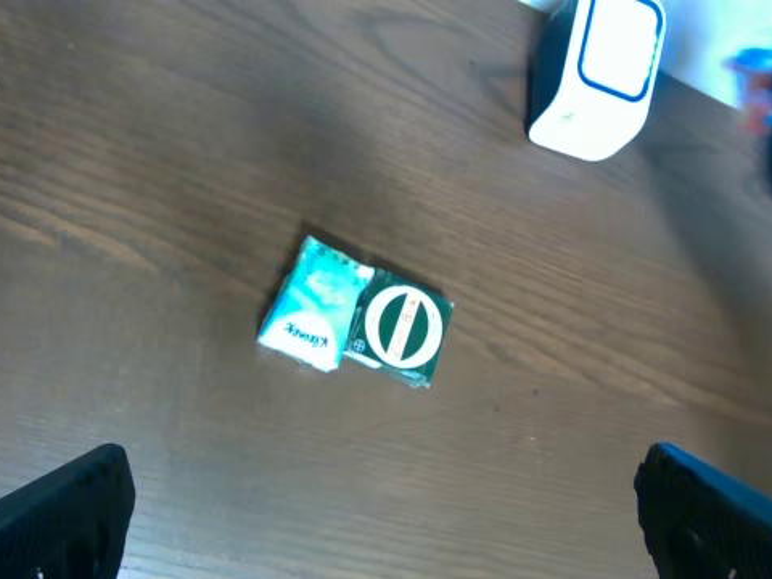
Prompt: How far would the fingers have to move in a straight line to touch the mint-green packet at pixel column 306, row 327?
A. 236 millimetres
B. 137 millimetres
C. 705 millimetres
D. 408 millimetres
Response: A.

